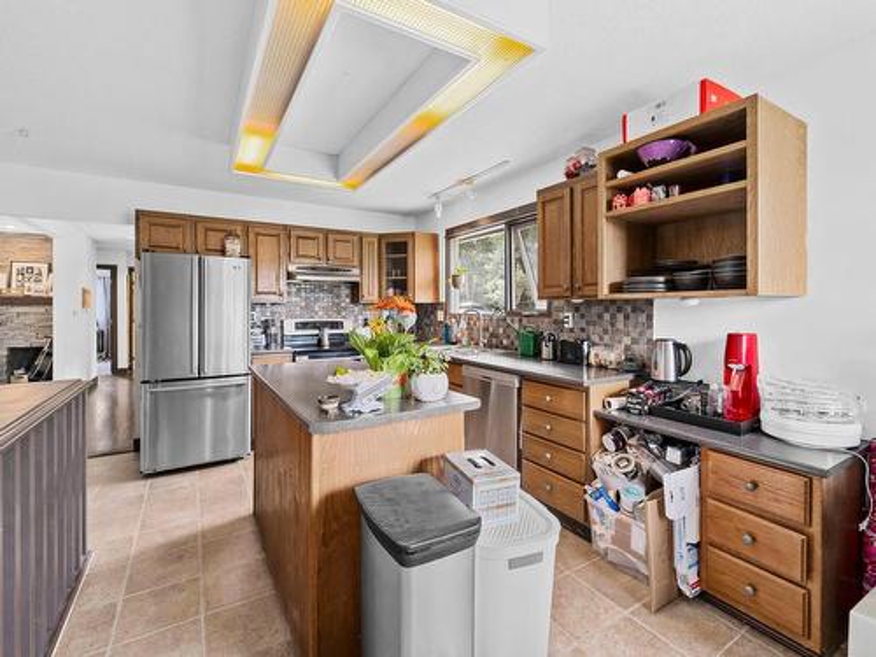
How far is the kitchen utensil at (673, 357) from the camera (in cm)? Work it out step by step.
Endpoints: (670, 338), (670, 382)
Physical span ≈ 25.9 cm
Span in the image = 382 − 338 = 44 px
Focal length ≈ 420 px
Distance = focal length × physical span / span in the image = 420 × 25.9 / 44 = 247.2 cm
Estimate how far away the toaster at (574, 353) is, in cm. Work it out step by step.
Endpoints: (558, 352), (590, 352)
Physical span ≈ 25.6 cm
Span in the image = 590 − 558 = 32 px
Distance = focal length × physical span / span in the image = 420 × 25.6 / 32 = 336.0 cm
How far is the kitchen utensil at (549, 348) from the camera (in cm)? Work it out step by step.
Endpoints: (549, 332), (549, 360)
Physical span ≈ 23.5 cm
Span in the image = 360 − 332 = 28 px
Distance = focal length × physical span / span in the image = 420 × 23.5 / 28 = 352.5 cm
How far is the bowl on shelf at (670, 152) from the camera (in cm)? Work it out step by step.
Endpoints: (638, 158), (695, 144)
Physical span ≈ 32.0 cm
Span in the image = √((695 − 638)² + (158 − 144)²) = 59 px
Distance = focal length × physical span / span in the image = 420 × 32.0 / 59 = 227.8 cm
